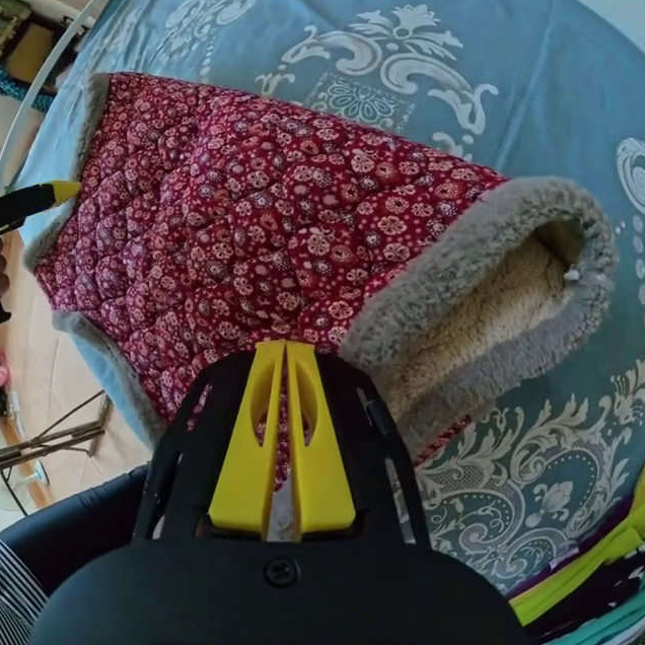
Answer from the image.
the depth at point x=238, y=489 in millimeters?
Answer: around 59 mm
Figure out the depth difference between point x=140, y=402 and the closer point x=369, y=173
Measure in millimeters.
Answer: around 46 mm
What is the distance between the camera and point x=169, y=196 in millimeters?
Answer: around 231 mm
